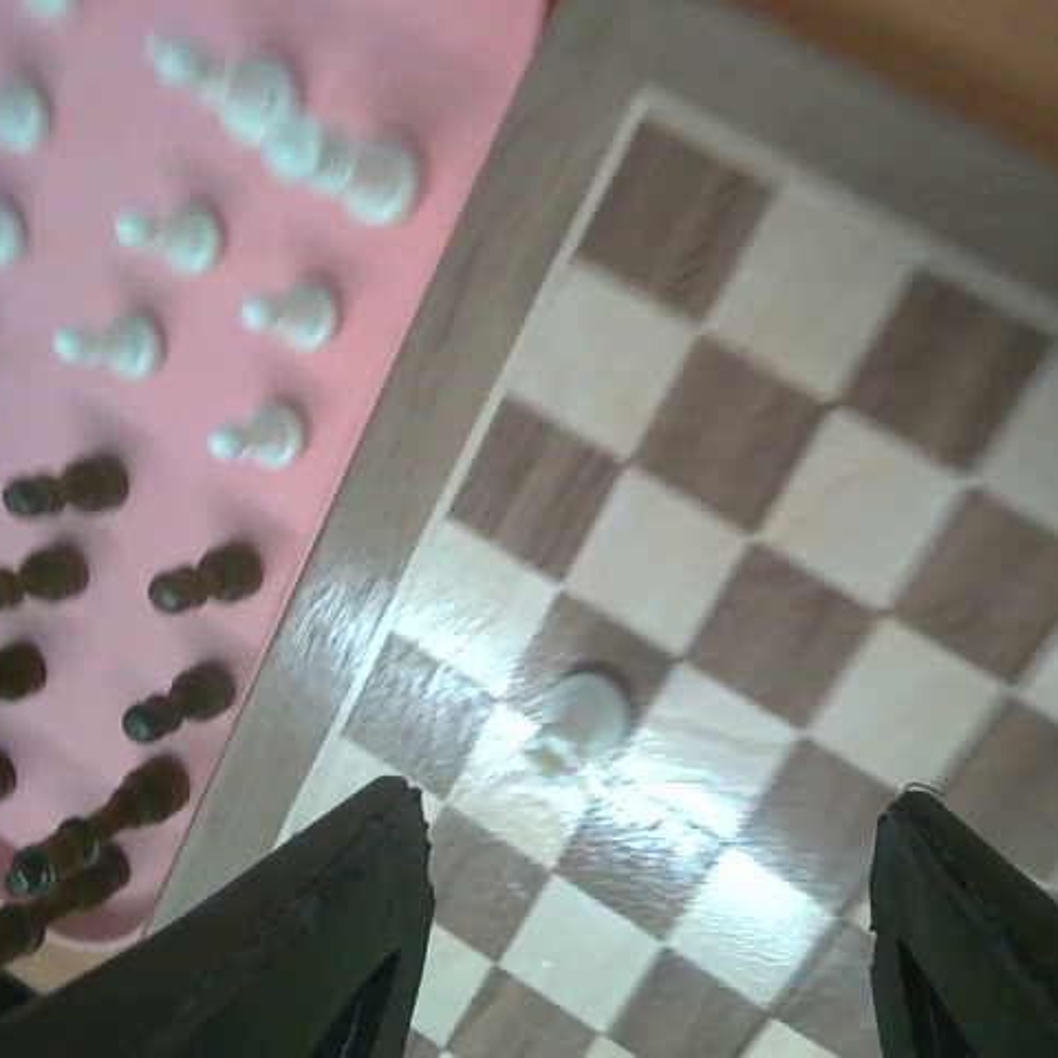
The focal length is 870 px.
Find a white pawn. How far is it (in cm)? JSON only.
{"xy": [267, 439], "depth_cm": 20.8}
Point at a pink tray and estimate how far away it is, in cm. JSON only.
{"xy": [430, 71], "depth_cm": 19.2}
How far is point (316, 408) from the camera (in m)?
0.212
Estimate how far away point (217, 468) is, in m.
0.222
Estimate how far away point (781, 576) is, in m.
0.174
